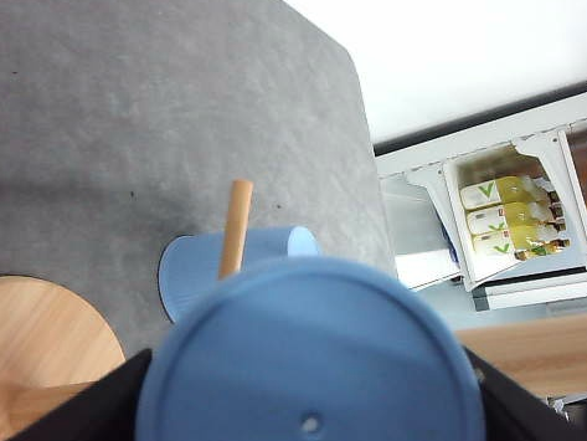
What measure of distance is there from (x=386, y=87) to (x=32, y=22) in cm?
82.5

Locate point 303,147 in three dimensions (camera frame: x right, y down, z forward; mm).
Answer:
(13, -94, 726)

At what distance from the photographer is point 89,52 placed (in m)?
0.432

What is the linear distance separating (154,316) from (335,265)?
0.355 metres

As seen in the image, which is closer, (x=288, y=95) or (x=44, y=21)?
(x=44, y=21)

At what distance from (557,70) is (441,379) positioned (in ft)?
4.268

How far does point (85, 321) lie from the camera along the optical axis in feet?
1.167

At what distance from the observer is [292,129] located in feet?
2.331

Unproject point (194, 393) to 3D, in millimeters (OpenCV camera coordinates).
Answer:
(-16, 28, 90)

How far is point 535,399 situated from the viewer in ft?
0.323

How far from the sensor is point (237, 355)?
0.092 meters

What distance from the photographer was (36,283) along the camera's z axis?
0.334 meters

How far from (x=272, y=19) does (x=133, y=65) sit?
305mm

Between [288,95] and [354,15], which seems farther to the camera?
[354,15]

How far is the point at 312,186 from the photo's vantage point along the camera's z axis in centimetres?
72.3

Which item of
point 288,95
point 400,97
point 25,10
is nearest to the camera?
point 25,10

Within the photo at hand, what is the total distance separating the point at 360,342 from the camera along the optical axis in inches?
3.68

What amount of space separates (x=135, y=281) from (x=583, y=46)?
106.8 centimetres

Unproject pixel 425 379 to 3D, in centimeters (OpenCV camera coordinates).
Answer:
(2.2, 2.6, 9.3)

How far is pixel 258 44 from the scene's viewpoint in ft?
2.230

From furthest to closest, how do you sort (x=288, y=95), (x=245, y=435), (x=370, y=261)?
(x=370, y=261) > (x=288, y=95) > (x=245, y=435)

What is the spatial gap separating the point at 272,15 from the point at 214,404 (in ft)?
2.306

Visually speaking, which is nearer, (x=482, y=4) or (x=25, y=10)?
(x=25, y=10)
